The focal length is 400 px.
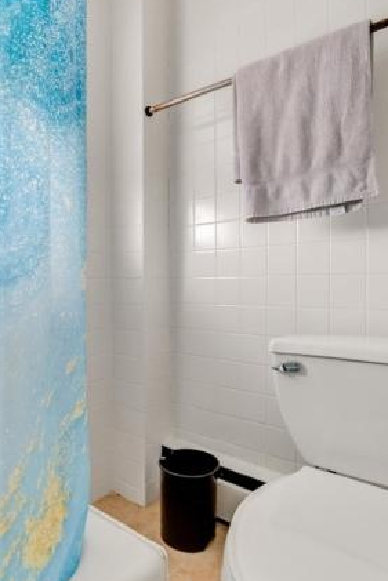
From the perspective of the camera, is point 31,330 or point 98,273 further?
point 98,273

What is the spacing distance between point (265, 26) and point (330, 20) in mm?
239

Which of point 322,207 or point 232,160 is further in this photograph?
point 232,160

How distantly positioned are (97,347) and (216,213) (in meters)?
0.74

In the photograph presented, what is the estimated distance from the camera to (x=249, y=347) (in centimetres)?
150

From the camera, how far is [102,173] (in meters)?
1.70

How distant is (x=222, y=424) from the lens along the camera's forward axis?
157 centimetres

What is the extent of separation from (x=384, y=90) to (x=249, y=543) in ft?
4.21

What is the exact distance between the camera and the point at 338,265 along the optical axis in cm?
131

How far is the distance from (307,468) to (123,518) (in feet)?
2.77

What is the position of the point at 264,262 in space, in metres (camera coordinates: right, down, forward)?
(0.25, -0.10, 1.46)

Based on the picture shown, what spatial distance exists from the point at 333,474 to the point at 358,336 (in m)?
0.43

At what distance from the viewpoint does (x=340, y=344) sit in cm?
107

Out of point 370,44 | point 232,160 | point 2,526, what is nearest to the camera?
point 2,526

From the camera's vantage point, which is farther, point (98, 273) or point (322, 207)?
point (98, 273)

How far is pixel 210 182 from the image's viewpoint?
1.60 metres

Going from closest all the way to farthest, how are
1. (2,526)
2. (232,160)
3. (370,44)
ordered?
1. (2,526)
2. (370,44)
3. (232,160)

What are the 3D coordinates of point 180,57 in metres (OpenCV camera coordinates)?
(-0.06, -0.98, 1.71)

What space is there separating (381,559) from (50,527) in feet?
1.98

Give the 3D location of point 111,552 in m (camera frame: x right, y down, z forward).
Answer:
(-0.16, 0.49, 0.72)

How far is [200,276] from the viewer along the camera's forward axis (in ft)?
5.35

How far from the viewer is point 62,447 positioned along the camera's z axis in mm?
645

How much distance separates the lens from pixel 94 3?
167cm
